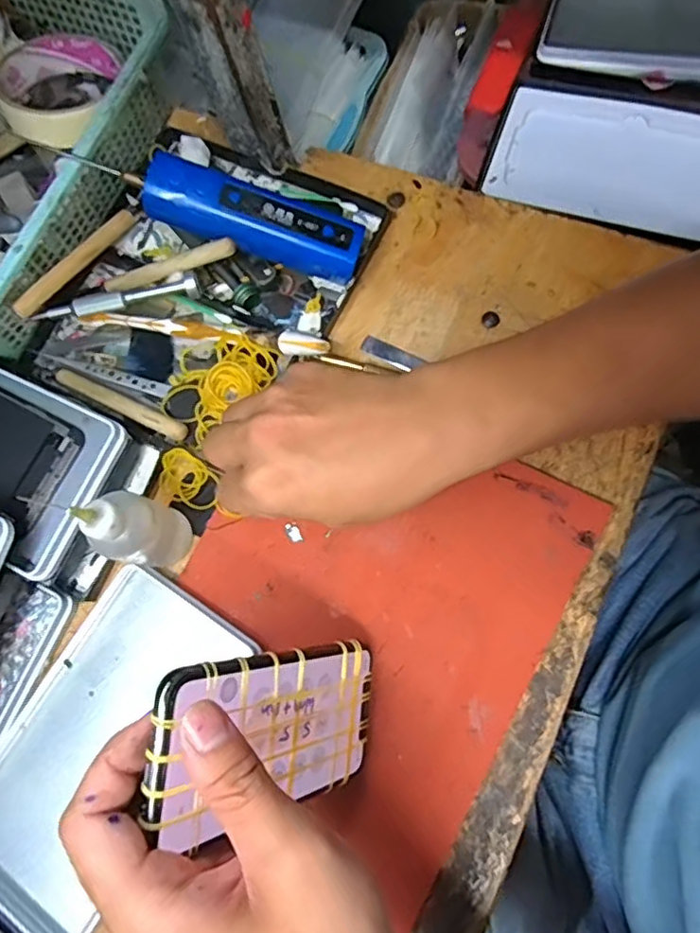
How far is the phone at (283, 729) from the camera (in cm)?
27.8
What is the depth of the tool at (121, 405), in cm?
39.6
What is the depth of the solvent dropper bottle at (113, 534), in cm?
32.7
